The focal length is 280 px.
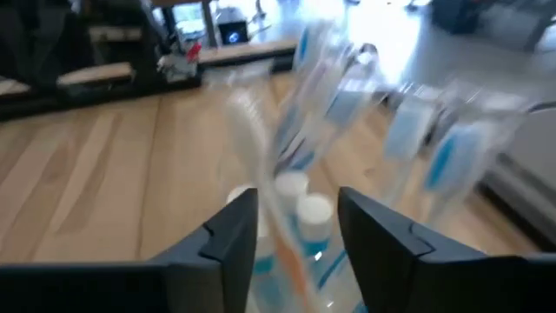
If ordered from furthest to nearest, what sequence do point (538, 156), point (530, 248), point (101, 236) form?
point (538, 156) → point (101, 236) → point (530, 248)

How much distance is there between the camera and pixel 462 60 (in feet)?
7.336

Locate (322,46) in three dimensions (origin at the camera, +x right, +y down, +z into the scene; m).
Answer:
(0.028, -0.064, 0.168)

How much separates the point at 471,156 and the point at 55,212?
38.9 centimetres

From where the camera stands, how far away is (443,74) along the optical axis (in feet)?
6.852

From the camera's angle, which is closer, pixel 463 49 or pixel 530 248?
pixel 530 248

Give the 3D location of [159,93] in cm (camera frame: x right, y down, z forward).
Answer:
(-21.0, -10.9, 50.7)

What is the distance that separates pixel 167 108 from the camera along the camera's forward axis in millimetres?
469

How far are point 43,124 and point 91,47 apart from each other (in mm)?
273

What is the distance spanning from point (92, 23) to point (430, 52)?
2.685 meters

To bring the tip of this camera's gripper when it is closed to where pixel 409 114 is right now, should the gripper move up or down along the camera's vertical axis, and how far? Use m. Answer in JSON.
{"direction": "up", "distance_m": 0.037}

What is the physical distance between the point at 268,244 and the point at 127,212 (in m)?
0.207

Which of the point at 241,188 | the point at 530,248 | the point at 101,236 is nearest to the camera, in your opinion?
the point at 241,188

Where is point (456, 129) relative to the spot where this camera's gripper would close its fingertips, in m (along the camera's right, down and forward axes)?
(0.060, -0.028, 0.001)

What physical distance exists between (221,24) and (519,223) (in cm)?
195.0

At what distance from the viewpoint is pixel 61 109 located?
1.583 ft

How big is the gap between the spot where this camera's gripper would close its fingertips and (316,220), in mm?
67

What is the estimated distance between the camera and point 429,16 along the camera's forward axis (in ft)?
9.878

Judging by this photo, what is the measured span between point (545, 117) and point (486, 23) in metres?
1.450

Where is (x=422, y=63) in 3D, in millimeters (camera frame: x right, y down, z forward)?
(1173, -730, 2254)

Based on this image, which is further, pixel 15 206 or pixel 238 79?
pixel 238 79

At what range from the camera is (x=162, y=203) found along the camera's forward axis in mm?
314

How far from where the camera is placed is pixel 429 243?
0.065 metres

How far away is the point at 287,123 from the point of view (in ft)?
0.650

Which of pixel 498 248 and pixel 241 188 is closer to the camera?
pixel 241 188

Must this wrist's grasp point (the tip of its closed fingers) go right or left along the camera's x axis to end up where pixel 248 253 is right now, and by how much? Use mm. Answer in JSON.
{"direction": "left", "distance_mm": 19}

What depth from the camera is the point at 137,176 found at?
350 mm
